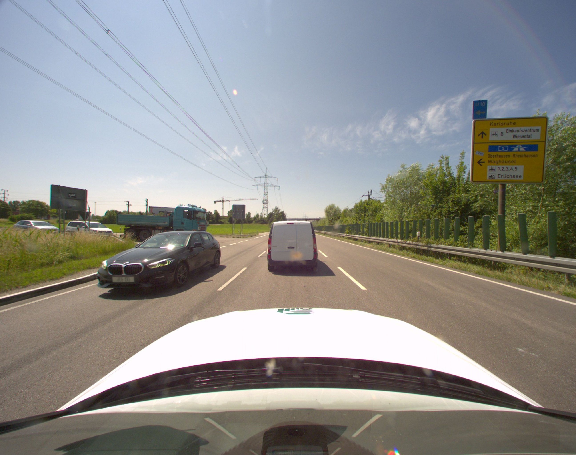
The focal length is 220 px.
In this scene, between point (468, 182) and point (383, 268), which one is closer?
point (383, 268)

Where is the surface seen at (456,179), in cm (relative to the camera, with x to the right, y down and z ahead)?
(977, -277, 1282)

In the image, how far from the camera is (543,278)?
5820mm

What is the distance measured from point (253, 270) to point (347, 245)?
12218mm

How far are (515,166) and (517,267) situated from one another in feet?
13.9

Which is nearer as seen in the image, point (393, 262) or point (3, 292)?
point (3, 292)

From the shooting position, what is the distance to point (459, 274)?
6754mm

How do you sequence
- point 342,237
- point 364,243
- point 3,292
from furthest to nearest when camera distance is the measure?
point 342,237 → point 364,243 → point 3,292

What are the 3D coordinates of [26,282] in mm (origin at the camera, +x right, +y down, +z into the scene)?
(-6515, 1372, 5285)

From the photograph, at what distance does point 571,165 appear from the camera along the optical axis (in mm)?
9186

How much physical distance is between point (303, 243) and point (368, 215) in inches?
903

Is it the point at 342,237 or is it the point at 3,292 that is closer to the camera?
the point at 3,292

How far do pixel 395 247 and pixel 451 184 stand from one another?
5130 mm

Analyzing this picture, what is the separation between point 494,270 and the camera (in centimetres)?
682

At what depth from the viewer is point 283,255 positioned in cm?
717

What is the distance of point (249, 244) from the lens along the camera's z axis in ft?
64.8

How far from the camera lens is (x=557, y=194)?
9.63 meters

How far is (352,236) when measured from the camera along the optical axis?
77.8ft

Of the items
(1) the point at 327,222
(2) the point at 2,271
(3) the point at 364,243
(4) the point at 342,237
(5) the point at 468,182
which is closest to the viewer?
(2) the point at 2,271

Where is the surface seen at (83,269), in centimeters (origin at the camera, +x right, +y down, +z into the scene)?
(-687, 141, 711)

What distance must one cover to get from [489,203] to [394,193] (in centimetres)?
830

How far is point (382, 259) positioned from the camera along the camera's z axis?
9.93 m

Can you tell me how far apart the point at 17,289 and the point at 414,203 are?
20.5m
